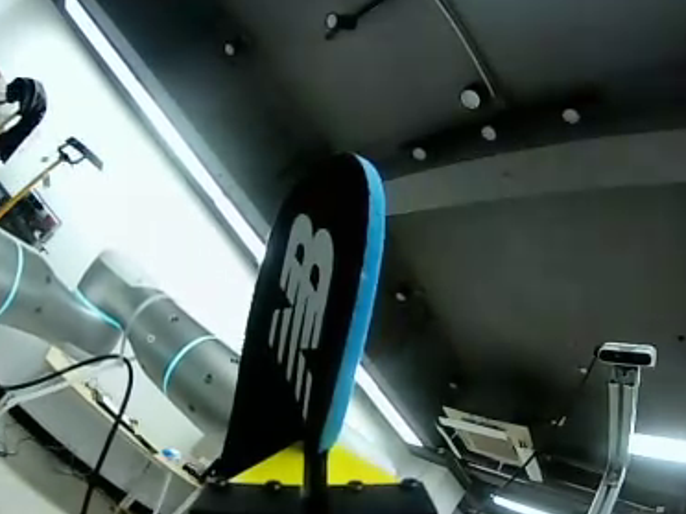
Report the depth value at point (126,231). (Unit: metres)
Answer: About 2.73 m.
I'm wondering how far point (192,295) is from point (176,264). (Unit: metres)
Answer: About 0.30 m.
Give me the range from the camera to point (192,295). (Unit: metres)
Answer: About 3.04 m.
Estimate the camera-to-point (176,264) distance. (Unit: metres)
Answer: About 2.98 m.
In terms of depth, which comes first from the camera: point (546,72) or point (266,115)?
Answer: Point (546,72).
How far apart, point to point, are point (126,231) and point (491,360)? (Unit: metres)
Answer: About 3.52 m.
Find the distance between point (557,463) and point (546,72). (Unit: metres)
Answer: About 3.93 m.
